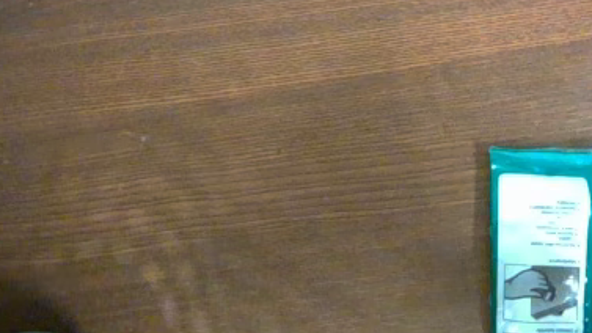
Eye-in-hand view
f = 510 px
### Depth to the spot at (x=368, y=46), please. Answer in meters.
0.383 metres

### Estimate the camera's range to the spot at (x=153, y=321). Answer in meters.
0.385 metres

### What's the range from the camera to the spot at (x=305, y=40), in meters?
0.390 metres

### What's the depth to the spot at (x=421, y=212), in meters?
0.365 metres

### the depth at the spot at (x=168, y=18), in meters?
0.407 metres

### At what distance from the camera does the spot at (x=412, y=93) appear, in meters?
0.374 metres

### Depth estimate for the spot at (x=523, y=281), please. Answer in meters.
0.332 metres

